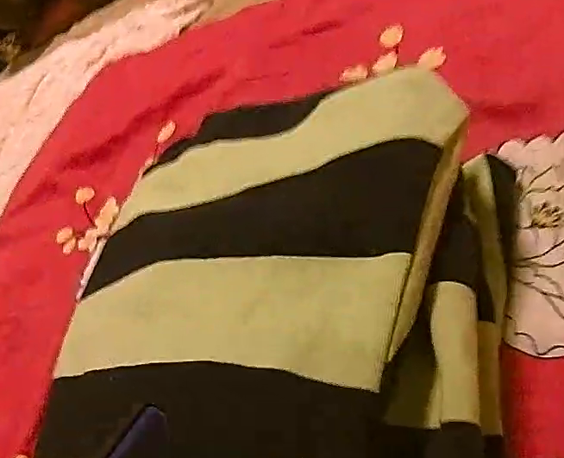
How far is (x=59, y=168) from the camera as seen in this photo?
1.461ft

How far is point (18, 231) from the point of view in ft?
1.434

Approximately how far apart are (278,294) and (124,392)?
62 mm

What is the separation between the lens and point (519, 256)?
0.197 metres

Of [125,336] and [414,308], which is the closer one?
[414,308]

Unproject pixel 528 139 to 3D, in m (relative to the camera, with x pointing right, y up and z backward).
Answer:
(0.114, 0.044, -0.228)

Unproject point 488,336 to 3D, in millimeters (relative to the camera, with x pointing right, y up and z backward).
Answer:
(65, -34, -158)

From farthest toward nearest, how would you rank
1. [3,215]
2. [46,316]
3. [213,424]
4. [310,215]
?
1. [3,215]
2. [46,316]
3. [310,215]
4. [213,424]

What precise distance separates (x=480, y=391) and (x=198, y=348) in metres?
0.084

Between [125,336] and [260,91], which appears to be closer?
[125,336]

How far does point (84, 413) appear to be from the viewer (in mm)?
172

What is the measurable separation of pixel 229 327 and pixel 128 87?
15.68 inches

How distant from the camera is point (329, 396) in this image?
128mm

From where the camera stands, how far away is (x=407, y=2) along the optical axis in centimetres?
35.4

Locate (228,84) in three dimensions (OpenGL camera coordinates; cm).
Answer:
(-4.3, 10.8, -39.3)

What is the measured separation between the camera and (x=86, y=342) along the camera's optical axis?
19.6 centimetres

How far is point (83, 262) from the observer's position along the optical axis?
361mm

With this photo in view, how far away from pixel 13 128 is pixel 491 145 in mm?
690

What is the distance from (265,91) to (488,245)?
220mm

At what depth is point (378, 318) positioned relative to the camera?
0.137 meters

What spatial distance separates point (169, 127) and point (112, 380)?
0.267m

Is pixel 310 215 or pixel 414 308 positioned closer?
pixel 414 308

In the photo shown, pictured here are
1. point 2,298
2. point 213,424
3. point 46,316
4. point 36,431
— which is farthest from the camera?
point 2,298
